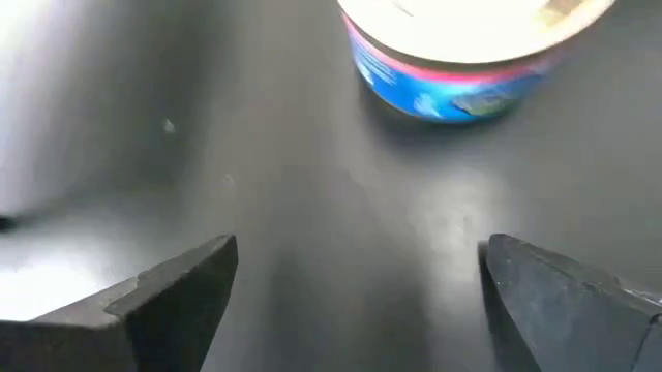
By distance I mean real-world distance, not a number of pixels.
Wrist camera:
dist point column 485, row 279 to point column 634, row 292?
Approx. 2.0 in
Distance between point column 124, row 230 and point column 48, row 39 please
Approx. 5.1 in
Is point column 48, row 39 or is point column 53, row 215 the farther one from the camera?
Point column 48, row 39
